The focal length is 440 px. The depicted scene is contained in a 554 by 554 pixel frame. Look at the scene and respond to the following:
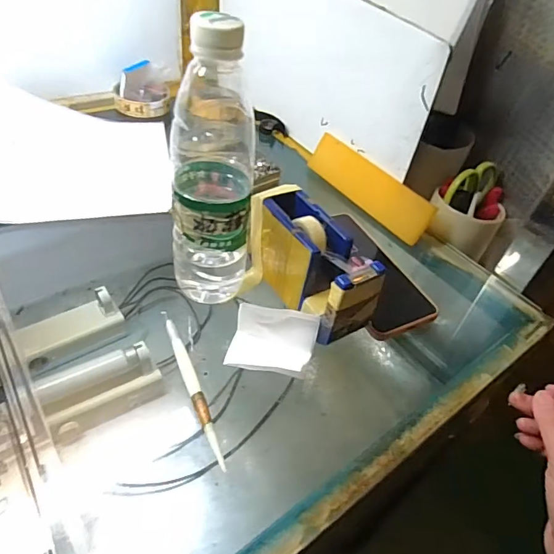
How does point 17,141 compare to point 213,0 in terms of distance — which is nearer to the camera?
point 17,141

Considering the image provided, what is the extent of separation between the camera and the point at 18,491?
0.276 m

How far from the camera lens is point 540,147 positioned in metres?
0.482

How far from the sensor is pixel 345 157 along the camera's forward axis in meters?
0.554

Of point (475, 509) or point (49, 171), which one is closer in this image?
point (49, 171)

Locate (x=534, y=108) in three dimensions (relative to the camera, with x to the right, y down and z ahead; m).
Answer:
(0.280, -0.183, 0.480)

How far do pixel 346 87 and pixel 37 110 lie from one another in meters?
0.383

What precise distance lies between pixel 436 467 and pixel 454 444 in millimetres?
70

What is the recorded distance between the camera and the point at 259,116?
67.4cm

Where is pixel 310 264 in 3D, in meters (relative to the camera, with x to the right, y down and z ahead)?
(0.027, -0.010, 0.355)

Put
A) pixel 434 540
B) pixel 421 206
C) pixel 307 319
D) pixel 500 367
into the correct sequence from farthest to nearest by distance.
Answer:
pixel 434 540, pixel 421 206, pixel 500 367, pixel 307 319

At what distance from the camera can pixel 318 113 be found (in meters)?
0.589

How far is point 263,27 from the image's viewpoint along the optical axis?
24.37 inches

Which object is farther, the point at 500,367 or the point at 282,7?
the point at 282,7

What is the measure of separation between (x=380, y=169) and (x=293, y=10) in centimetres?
23.8

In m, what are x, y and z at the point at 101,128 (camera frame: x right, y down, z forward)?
(-0.231, -0.195, 0.581)

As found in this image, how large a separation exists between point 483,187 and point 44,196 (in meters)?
0.521

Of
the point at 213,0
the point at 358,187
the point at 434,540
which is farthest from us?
the point at 434,540

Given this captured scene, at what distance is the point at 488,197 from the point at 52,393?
1.763ft

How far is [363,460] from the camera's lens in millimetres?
318

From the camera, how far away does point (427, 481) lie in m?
1.049

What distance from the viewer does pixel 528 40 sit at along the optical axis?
46.9 centimetres

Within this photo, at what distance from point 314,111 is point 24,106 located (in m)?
0.365
